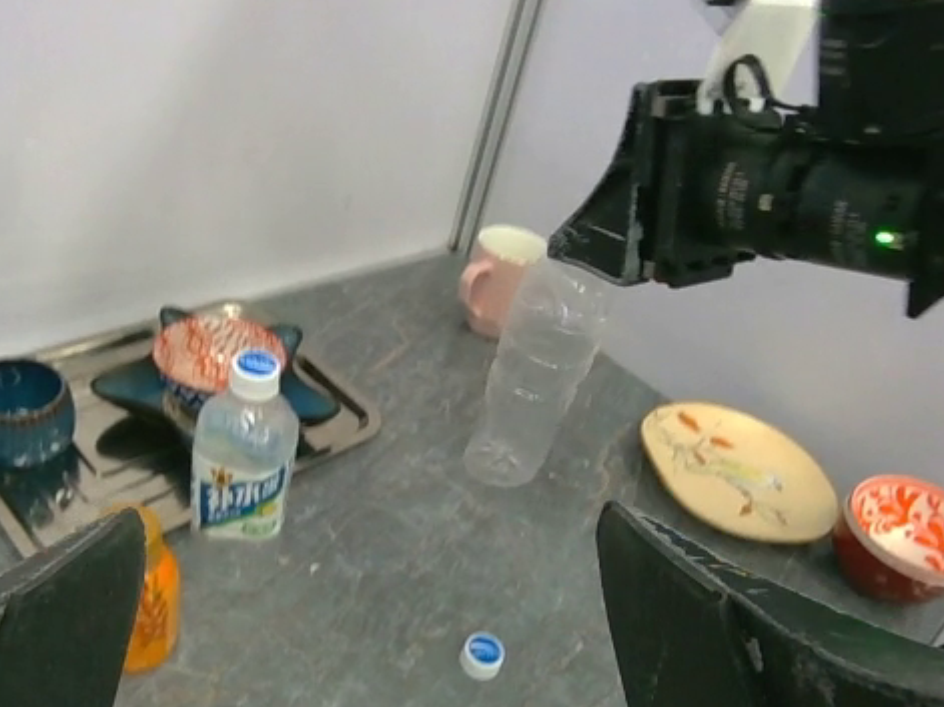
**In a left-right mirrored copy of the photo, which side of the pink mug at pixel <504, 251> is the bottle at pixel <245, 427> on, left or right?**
right

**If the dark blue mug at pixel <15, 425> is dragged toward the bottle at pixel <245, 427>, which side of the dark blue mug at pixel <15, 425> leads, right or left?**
right

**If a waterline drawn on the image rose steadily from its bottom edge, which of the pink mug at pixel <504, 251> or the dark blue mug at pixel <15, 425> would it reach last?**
the pink mug

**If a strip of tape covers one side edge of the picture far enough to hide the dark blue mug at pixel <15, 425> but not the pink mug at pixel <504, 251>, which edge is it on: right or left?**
left

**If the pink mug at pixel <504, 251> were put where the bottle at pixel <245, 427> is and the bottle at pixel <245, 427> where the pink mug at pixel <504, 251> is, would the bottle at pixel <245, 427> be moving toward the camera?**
no

